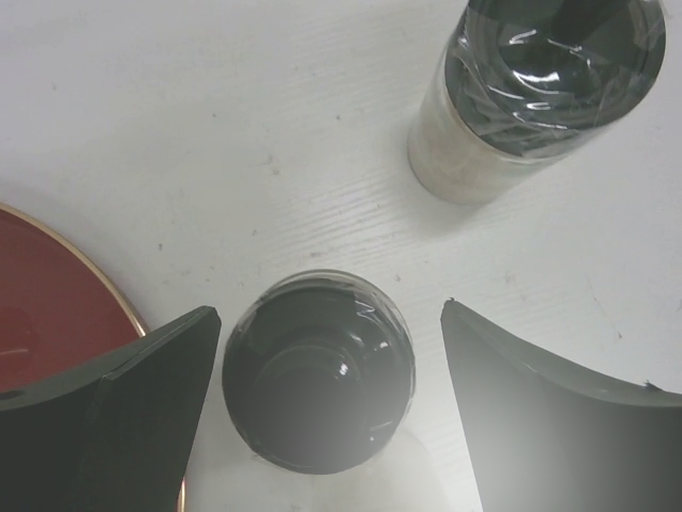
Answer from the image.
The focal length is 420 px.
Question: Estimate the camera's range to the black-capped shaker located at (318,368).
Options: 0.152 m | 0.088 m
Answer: 0.088 m

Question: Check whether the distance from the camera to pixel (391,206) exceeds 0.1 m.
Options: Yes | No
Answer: Yes

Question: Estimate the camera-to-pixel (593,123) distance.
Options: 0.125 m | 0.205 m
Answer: 0.125 m

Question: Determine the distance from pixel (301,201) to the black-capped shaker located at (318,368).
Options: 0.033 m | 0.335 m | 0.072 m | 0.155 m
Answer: 0.155 m

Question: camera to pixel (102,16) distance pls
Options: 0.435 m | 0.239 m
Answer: 0.239 m

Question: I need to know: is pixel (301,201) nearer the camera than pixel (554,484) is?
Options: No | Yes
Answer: No

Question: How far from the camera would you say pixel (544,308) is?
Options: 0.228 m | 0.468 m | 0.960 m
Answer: 0.228 m

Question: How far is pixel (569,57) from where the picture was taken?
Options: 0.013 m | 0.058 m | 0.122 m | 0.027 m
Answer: 0.122 m

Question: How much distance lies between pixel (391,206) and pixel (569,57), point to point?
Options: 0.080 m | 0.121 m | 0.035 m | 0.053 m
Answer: 0.121 m

